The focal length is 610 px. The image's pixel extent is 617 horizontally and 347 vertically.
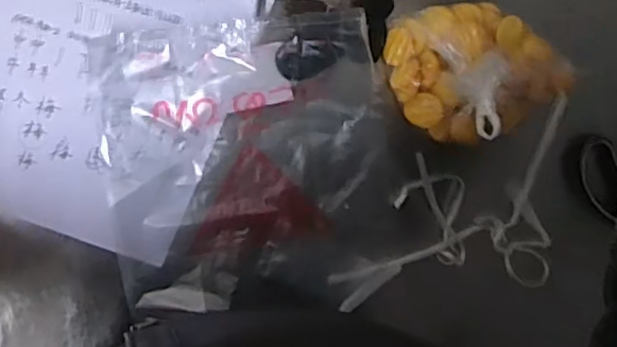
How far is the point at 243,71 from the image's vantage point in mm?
447

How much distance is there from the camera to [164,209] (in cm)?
47.9

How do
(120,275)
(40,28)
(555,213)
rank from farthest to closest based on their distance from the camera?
(555,213) → (120,275) → (40,28)

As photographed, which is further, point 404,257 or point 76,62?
point 404,257

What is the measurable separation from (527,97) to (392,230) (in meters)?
0.150

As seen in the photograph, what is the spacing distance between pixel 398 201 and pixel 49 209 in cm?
27.6

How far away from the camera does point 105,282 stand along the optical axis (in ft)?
1.570

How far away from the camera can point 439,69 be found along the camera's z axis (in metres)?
0.473

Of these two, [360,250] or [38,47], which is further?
[360,250]

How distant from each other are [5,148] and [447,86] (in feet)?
1.099

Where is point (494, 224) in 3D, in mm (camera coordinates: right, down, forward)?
(148, 39, 537)

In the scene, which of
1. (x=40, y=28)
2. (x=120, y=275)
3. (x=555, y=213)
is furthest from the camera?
(x=555, y=213)

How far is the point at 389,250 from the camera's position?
525 mm

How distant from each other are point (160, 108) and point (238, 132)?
0.206 feet

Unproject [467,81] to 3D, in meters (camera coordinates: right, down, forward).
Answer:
(0.115, -0.070, 0.471)

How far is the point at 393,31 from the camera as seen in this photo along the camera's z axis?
480mm

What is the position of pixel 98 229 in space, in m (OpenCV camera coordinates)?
(-0.163, 0.043, 0.465)

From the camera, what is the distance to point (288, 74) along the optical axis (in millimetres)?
469

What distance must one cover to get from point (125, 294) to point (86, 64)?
0.591ft

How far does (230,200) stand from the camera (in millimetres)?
486

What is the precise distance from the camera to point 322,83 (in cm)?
48.1

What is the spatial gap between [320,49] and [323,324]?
22.3 cm
